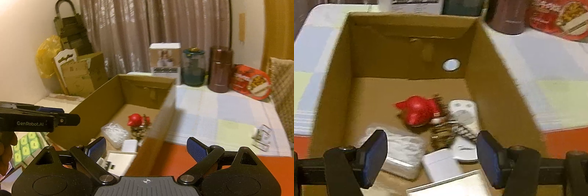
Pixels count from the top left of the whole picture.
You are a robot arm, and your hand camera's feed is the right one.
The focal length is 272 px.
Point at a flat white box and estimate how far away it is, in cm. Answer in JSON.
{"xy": [455, 193], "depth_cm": 30.3}
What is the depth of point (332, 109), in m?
0.301
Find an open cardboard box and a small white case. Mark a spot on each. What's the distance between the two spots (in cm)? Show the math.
Open cardboard box: at (510, 79), depth ≈ 31.7 cm
Small white case: at (442, 164), depth ≈ 33.4 cm
Difference across the image ≈ 13.6 cm
Depth difference = 33.4 - 31.7 = 1.7 cm
Total distance = sqrt(difference across the image^2 + depth difference^2) = sqrt(13.6^2 + 1.7^2) = 13.7 cm
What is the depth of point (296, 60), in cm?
49.7
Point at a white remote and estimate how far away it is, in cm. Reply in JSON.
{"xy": [462, 115], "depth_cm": 41.0}
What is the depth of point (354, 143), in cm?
36.3
